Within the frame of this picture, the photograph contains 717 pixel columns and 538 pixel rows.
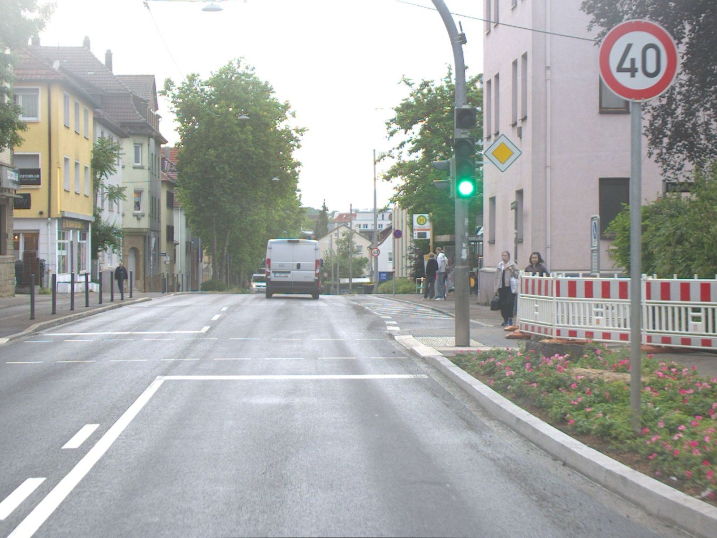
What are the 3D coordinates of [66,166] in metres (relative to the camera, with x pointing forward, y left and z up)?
(65.24, 12.46, 4.34)

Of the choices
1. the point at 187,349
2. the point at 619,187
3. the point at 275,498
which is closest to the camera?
the point at 275,498

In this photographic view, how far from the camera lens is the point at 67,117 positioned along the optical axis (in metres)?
65.2

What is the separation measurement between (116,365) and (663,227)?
9.35 m

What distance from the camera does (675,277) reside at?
829 inches

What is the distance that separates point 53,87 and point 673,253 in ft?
150

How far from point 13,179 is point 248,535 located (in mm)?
45839

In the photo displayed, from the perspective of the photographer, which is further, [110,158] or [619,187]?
[110,158]

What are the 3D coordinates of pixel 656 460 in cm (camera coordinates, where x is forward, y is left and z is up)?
(1004, -194, -124)

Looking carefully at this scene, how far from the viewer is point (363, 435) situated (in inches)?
481

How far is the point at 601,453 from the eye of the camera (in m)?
10.2

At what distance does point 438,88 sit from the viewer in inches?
2655

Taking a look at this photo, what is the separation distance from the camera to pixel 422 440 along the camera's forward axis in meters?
11.7

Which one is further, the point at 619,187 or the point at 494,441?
the point at 619,187

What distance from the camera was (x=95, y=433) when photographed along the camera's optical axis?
1210 cm

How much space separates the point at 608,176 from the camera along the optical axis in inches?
1535

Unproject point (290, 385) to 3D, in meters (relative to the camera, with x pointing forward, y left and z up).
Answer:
(16.25, 0.72, -1.22)

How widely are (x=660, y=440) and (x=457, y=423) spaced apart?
2985 millimetres

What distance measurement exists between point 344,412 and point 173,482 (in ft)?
13.6

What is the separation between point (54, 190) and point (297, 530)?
5875 cm

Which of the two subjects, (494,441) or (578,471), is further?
(494,441)

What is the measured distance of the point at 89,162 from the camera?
72.1 metres

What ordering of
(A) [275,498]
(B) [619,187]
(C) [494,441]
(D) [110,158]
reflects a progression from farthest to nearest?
(D) [110,158] > (B) [619,187] > (C) [494,441] > (A) [275,498]
